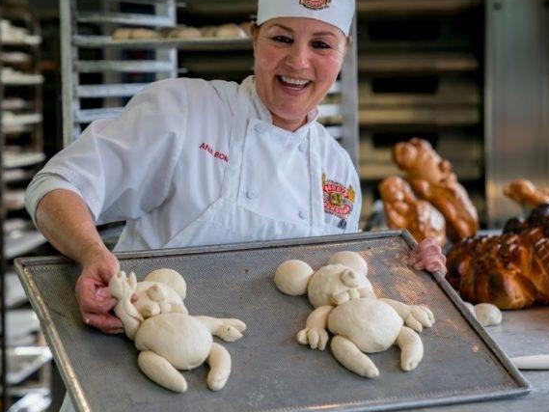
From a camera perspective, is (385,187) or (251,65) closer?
(385,187)

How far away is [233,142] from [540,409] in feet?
2.94

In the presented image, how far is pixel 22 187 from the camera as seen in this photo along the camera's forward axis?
539cm

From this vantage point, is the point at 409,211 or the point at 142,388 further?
the point at 409,211

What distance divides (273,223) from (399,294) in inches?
15.4

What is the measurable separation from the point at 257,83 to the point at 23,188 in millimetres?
3476

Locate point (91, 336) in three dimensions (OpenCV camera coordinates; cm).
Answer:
(-28, 20, 157)

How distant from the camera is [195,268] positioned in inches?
69.5

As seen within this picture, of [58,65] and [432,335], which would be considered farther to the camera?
[58,65]

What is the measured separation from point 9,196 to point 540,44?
2558 millimetres

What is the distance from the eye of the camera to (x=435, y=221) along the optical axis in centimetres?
268

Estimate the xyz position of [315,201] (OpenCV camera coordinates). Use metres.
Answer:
(0.09, -0.01, 2.16)

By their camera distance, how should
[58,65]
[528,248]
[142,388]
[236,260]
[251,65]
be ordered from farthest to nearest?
[58,65] > [251,65] > [528,248] > [236,260] > [142,388]

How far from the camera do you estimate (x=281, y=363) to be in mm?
1544

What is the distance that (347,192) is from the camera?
223cm

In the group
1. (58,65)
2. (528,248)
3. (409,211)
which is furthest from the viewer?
(58,65)

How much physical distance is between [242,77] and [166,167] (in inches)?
99.0

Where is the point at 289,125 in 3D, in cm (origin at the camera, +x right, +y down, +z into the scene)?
(3, -17, 217)

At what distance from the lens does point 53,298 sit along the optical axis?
1648mm

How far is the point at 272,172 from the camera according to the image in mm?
2117

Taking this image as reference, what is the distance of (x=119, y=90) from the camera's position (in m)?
3.33

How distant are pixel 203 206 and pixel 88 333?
54cm

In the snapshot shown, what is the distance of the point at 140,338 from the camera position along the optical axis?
1536 mm
